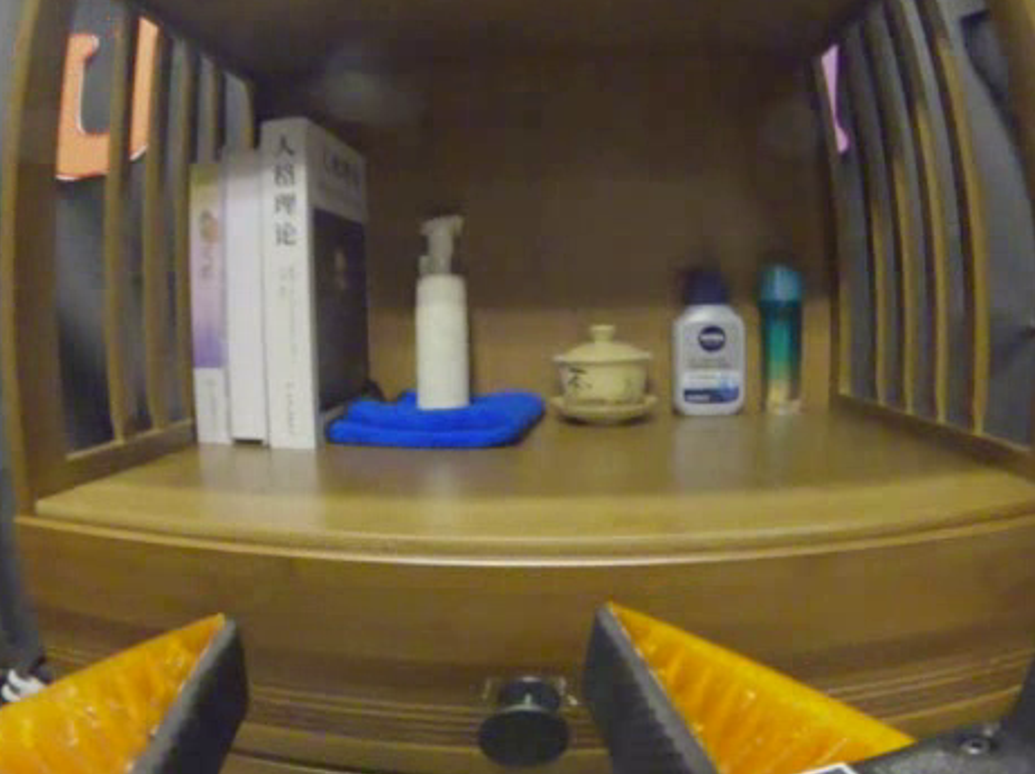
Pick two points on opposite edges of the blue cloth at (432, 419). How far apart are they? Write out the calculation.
Actual size ~ 14.4 cm
Edge pixels: (335, 419), (537, 419)
Size in pixels = 537 - 335 = 202 px
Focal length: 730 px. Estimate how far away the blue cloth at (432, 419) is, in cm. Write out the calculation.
Distance = focal length * actual size / size in pixels = 730 * 14.4 / 202 = 52.0 cm
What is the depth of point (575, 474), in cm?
39.8
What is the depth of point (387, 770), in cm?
27.2
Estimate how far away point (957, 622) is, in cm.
23.4
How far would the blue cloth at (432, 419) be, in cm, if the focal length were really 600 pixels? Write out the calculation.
Distance = focal length * actual size / size in pixels = 600 * 14.4 / 202 = 42.8 cm
